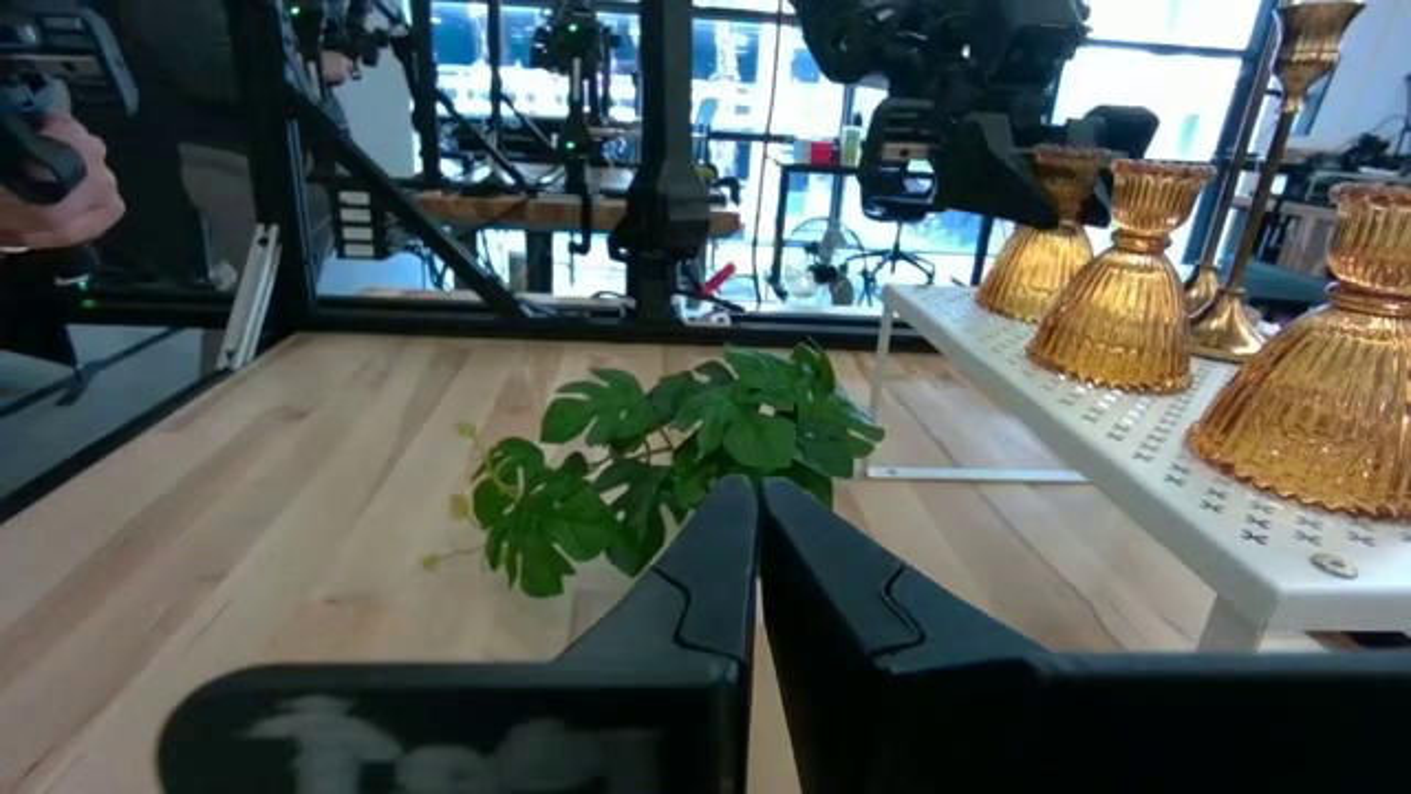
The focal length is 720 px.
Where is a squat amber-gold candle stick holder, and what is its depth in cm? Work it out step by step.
Location: (1110, 340)
Edges: (1107, 385), (1133, 162)
Size in pixels = sqrt((1133 - 1107)^2 + (385 - 162)^2) = 225 px
Actual size: about 9.6 cm
Distance = focal length * actual size / size in pixels = 720 * 9.6 / 225 = 30.7 cm
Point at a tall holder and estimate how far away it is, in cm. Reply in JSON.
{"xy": [1226, 340], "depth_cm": 34.9}
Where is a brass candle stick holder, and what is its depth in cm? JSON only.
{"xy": [1301, 431], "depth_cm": 21.5}
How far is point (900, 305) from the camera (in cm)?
44.0
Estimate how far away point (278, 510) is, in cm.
42.2
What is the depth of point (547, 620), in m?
0.349
